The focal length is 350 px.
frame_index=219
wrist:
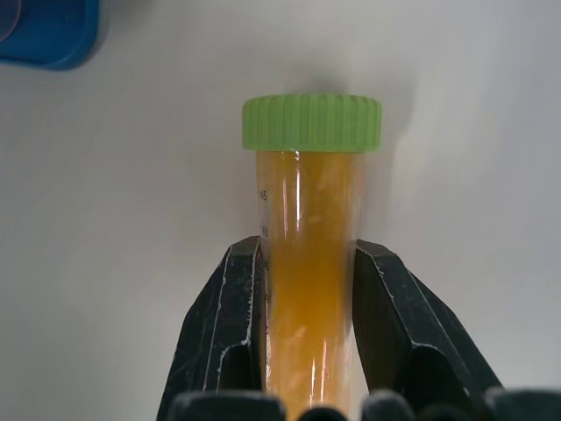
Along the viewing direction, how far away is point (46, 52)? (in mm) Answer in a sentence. It's about 103 mm away.
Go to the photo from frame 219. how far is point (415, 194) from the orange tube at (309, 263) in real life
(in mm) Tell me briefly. About 46 mm.
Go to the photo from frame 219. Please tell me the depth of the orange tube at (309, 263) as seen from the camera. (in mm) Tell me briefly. Maybe 85 mm.
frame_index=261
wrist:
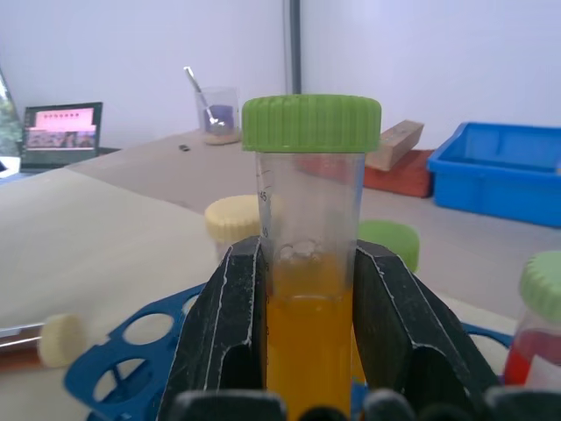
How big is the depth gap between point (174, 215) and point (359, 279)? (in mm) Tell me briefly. Roughly 339 mm.
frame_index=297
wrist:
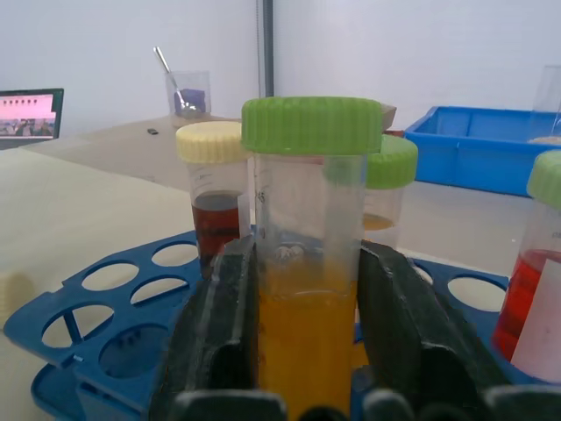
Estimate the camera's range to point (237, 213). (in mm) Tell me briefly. Close to 162 mm.
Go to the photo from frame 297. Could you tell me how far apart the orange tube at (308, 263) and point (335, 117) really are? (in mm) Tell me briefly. 34 mm
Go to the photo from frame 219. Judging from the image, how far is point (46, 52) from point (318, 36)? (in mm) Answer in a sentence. I get 81 mm.
